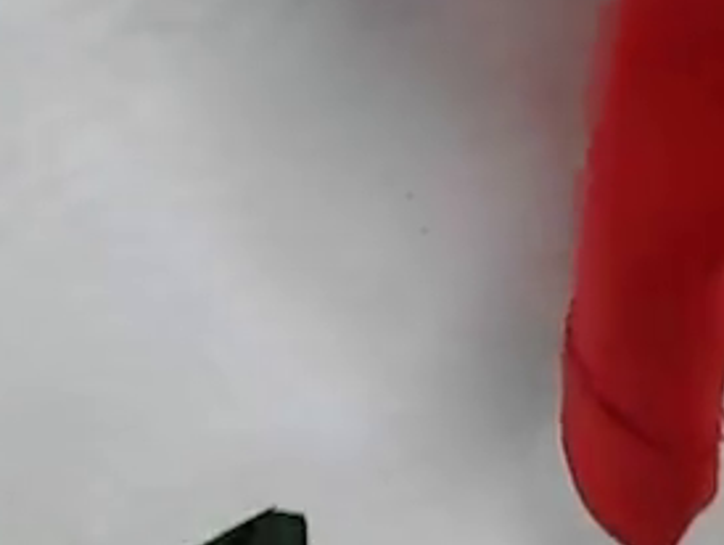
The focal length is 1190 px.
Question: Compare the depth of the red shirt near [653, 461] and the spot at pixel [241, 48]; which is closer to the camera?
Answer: the red shirt near [653, 461]

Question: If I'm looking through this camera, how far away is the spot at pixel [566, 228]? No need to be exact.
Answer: approximately 16cm

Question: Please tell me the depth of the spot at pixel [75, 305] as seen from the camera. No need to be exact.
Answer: approximately 16cm

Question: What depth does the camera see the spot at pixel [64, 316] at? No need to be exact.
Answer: approximately 16cm

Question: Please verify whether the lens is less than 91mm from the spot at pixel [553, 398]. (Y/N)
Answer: N

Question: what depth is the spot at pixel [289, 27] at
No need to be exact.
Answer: approximately 16cm

